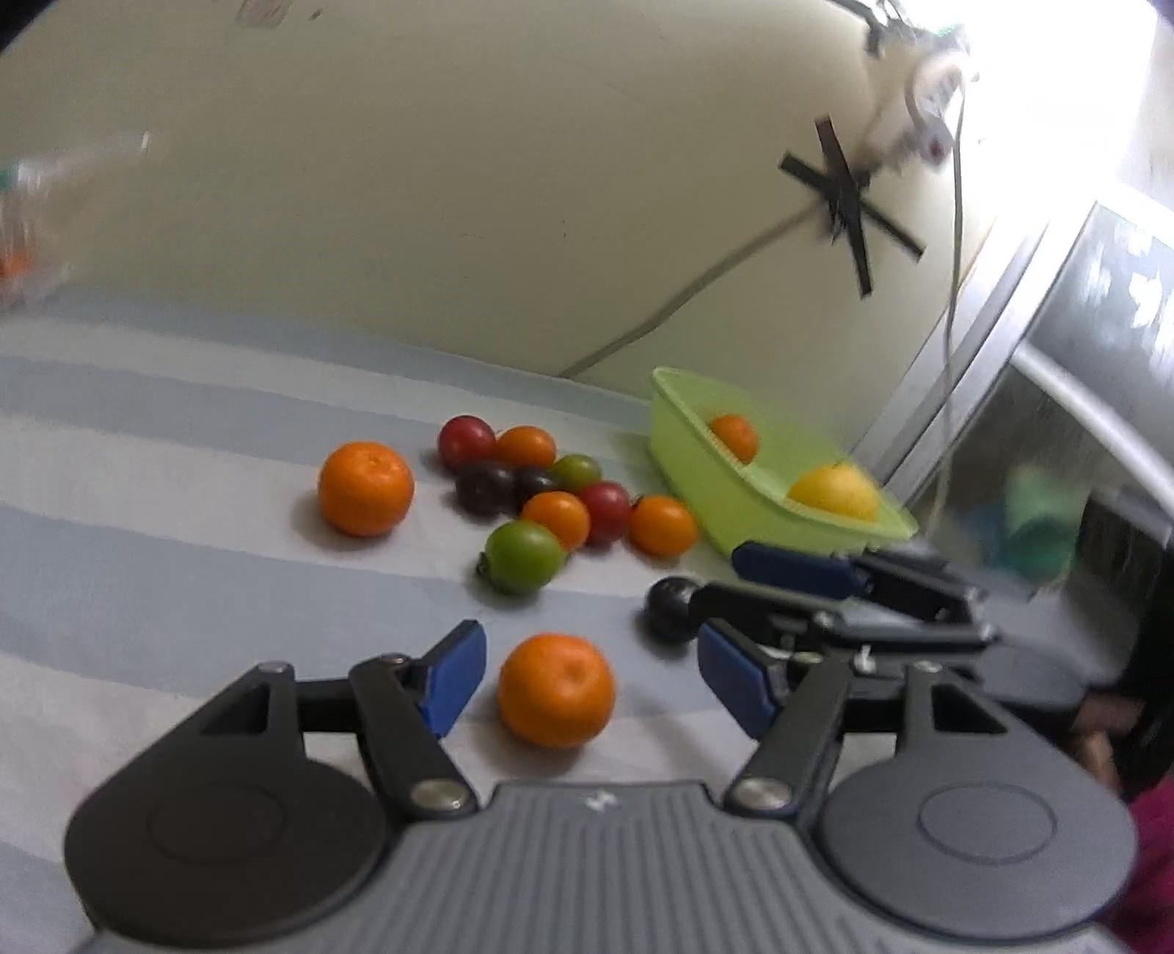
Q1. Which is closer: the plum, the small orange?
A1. the small orange

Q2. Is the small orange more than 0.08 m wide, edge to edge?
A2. no

